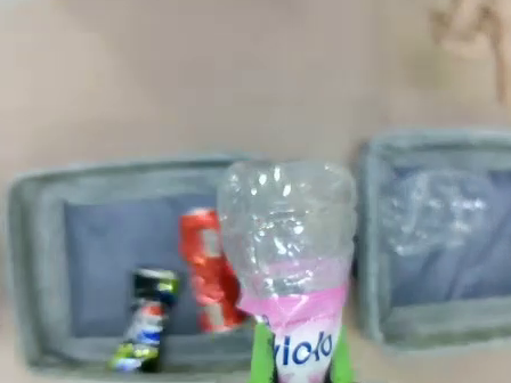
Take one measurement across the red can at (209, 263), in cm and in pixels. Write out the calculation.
Actual span ≈ 12.4 cm
Edge pixels: (195, 208), (226, 330)
Span in pixels = √((226 - 195)² + (330 - 208)²) = 126 px
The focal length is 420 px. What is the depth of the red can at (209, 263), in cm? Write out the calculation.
Distance = focal length · actual span / span in pixels = 420 · 12.4 / 126 = 41.3 cm
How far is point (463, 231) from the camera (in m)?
0.454
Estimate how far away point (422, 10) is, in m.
0.446
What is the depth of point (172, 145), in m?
0.453
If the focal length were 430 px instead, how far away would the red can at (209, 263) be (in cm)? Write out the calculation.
Distance = focal length · actual span / span in pixels = 430 · 12.4 / 126 = 42.3 cm
